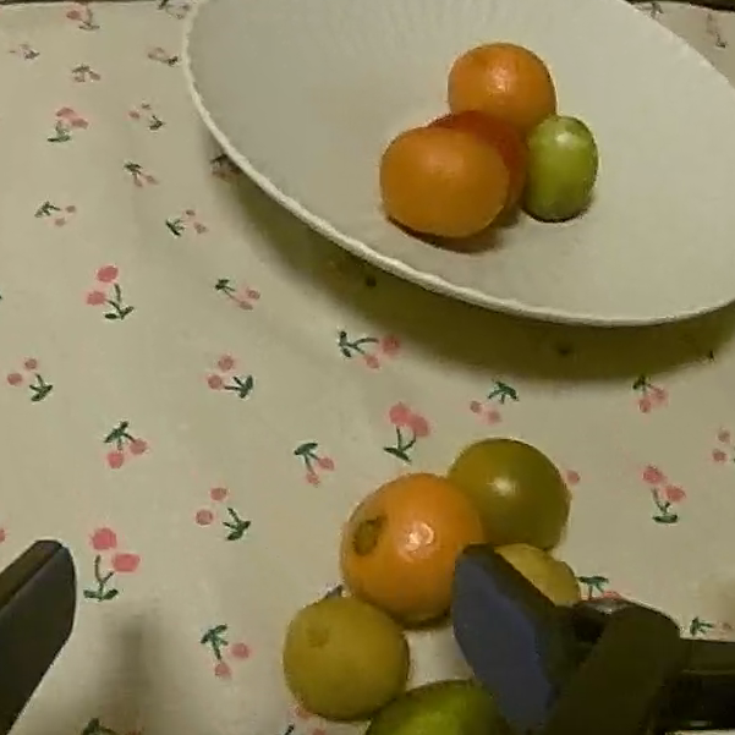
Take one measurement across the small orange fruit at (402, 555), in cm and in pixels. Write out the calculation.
Real size ≈ 3.2 cm
Edge pixels: (378, 606), (441, 477)
Size in pixels = √((441 - 378)² + (606 - 477)²) = 144 px
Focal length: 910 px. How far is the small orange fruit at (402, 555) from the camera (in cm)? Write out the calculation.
Depth = focal length × real size / size in pixels = 910 × 3.2 / 144 = 20.2 cm
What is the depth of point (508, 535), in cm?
21.1
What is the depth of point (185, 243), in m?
0.278
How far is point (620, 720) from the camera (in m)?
0.075
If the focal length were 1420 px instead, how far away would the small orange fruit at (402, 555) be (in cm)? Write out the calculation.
Depth = focal length × real size / size in pixels = 1420 × 3.2 / 144 = 31.6 cm
